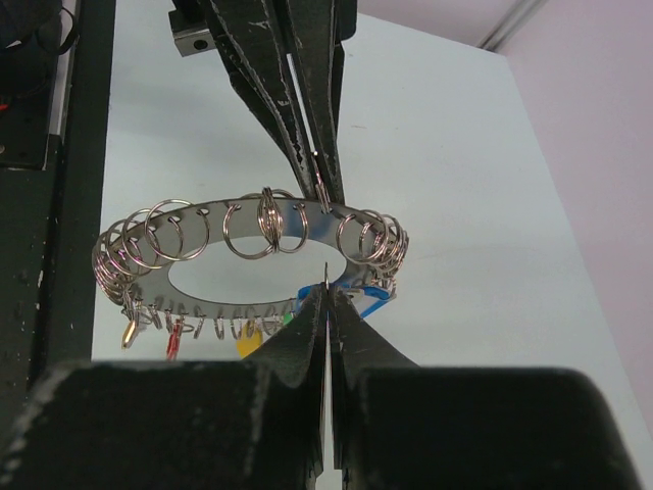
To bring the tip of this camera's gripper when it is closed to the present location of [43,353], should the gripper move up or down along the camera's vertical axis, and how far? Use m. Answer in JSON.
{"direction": "down", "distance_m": 0.071}

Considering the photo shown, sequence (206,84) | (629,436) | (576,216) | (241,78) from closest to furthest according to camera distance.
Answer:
1. (241,78)
2. (206,84)
3. (629,436)
4. (576,216)

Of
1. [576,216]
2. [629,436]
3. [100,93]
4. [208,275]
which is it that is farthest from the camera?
[576,216]

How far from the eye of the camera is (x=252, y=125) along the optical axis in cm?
49.9

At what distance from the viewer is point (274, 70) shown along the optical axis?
138mm

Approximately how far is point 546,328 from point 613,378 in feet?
0.428

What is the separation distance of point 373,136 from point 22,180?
0.418m

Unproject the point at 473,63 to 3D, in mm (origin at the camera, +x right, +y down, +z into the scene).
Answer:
(272, -351, 754)

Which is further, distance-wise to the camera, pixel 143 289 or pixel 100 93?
pixel 100 93

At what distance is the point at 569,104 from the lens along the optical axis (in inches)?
26.47

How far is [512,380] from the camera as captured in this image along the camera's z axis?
0.110 ft

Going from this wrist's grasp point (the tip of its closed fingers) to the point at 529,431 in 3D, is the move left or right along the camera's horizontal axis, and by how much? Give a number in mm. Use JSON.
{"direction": "right", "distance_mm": 17}

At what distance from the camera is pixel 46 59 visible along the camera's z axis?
1.336 feet

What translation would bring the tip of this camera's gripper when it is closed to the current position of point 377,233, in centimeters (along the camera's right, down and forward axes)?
(2.1, -2.3, 2.5)

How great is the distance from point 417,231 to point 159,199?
1.056 ft

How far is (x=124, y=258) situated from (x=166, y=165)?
0.304 meters

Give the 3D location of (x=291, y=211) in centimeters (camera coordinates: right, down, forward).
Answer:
(-1.6, -1.4, 15.6)

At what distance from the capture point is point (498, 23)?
796mm

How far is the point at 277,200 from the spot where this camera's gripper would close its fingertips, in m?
0.040

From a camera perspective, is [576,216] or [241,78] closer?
[241,78]

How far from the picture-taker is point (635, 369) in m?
0.573

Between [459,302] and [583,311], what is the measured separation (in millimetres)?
236

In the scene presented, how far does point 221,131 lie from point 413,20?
1.652ft

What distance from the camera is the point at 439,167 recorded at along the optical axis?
1.978 feet

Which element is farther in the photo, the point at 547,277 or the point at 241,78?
the point at 547,277

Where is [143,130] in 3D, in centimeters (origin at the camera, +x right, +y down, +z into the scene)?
(-20.9, -13.1, 44.1)

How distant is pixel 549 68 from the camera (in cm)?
71.0
